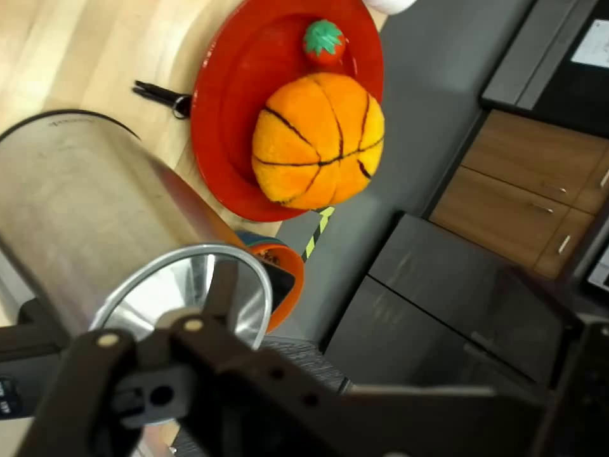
In camera coordinates, the red plate at (229, 82) has a depth of 0.449 m.
Comparing how far the small toy strawberry at (323, 47) and the spot at pixel (445, 325) are from the camera, the nearer is the small toy strawberry at (323, 47).
Along the camera's viewing axis, the orange plush ball at (318, 137) is 0.436 m out.
The straight-line distance between the small toy strawberry at (323, 47) and the orange plush ball at (318, 137) is 0.103 m.
A string stretched from the spot at pixel (412, 265) to the red plate at (229, 82) would measure 2.280 m.
